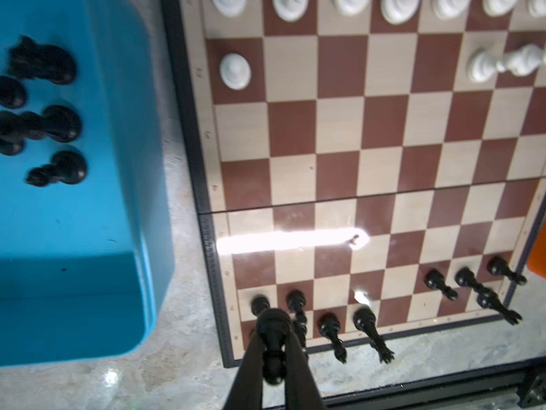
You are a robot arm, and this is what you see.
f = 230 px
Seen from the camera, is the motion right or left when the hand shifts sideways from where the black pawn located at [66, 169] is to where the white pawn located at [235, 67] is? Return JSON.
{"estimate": "right"}
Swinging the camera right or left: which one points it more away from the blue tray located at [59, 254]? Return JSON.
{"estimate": "right"}
